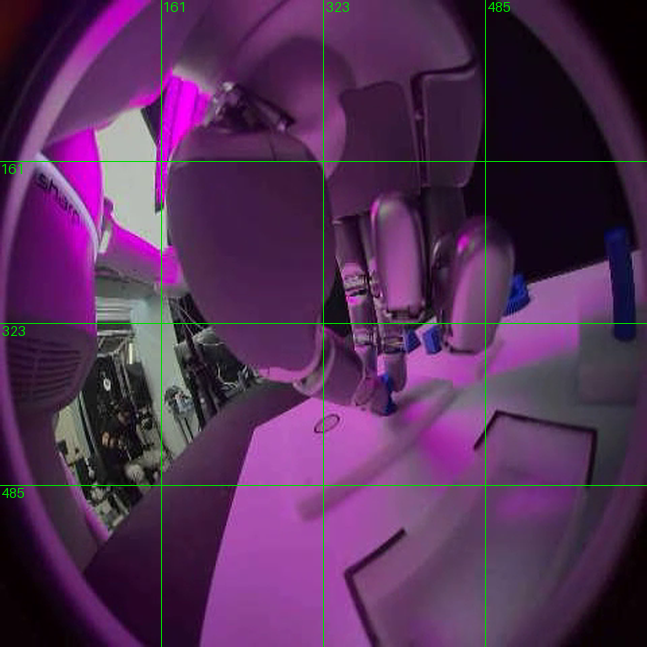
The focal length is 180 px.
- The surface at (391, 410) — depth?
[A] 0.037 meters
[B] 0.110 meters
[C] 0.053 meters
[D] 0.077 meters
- B
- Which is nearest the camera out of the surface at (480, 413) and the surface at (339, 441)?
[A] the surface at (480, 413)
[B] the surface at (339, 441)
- A
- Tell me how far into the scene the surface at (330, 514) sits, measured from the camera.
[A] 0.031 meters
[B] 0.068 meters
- B
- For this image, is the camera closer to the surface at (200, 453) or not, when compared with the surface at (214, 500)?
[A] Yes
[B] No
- B
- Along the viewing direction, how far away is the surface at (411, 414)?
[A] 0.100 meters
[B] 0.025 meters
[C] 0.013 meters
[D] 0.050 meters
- A
